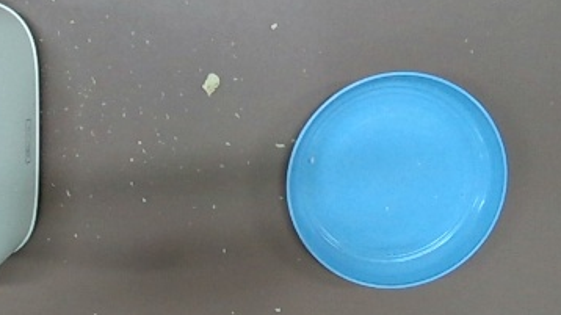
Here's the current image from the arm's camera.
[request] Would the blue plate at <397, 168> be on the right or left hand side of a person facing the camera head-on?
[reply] Left.
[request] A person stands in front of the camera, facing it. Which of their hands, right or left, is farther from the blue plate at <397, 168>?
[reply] Right.
